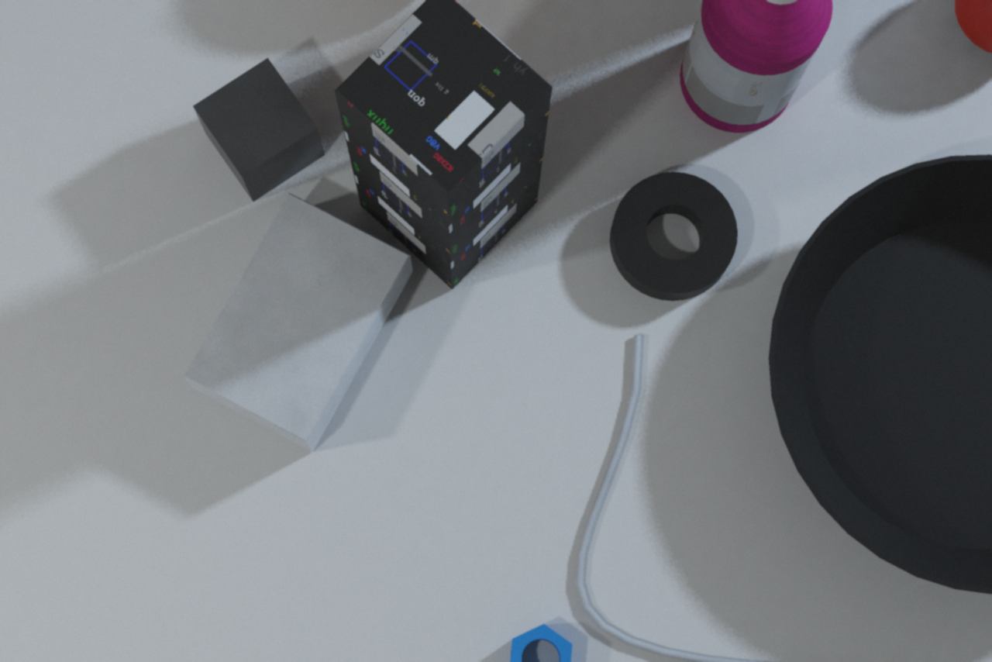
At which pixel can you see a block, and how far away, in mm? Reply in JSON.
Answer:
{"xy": [260, 129], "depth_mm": 948}

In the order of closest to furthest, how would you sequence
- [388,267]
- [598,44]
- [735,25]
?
[735,25] → [388,267] → [598,44]

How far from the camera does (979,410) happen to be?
3.174 feet

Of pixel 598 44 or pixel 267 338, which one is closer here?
pixel 267 338

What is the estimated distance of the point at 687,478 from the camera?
96.2 centimetres

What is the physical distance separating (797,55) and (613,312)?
0.18 meters

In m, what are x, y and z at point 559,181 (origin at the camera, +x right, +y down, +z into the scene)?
(0.036, -0.086, 0.996)

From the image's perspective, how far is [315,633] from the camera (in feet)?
3.09

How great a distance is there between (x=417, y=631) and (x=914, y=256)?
1.147 ft

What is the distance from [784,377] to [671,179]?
5.11 inches

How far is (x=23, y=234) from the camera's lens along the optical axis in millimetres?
985

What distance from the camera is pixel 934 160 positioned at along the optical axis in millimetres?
954

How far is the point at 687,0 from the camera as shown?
1.02 m

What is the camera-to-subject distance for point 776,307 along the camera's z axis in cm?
93.6

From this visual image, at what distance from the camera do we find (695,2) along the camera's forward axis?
3.343 ft

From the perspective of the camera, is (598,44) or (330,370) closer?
(330,370)

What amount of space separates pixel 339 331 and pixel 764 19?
277 mm

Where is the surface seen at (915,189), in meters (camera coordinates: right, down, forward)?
(0.233, -0.079, 0.965)
